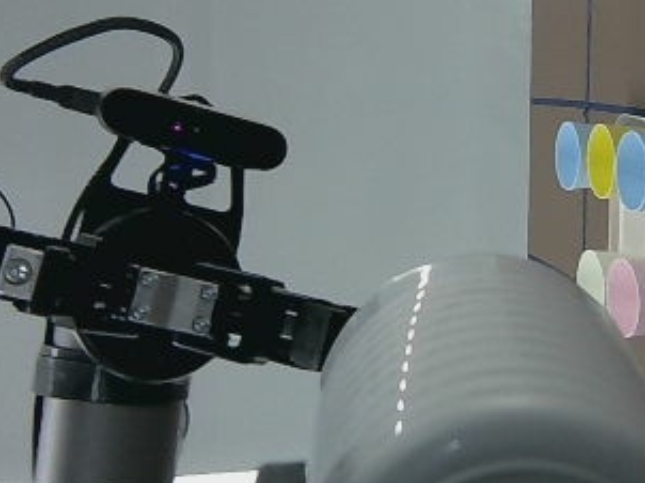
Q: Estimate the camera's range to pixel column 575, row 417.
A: 14.3 cm
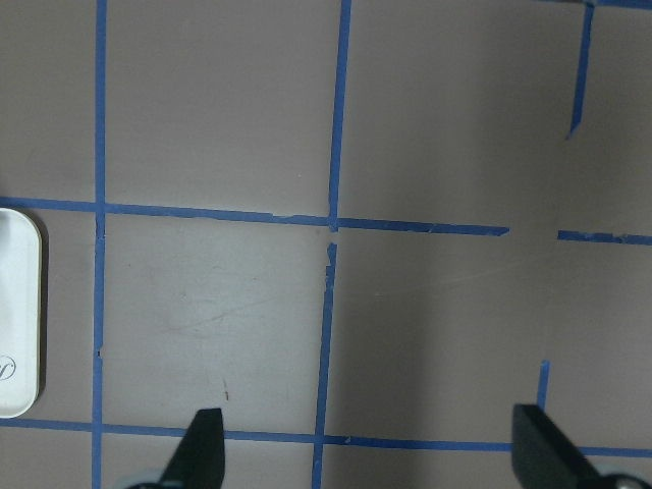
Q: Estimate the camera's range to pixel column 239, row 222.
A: 49.6 cm
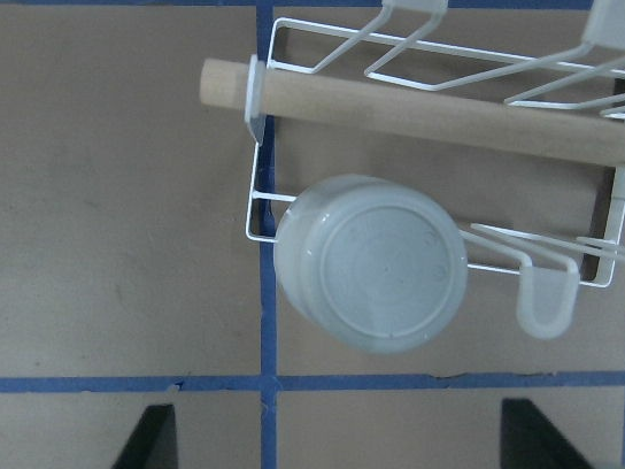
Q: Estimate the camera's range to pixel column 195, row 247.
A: 33.4 cm
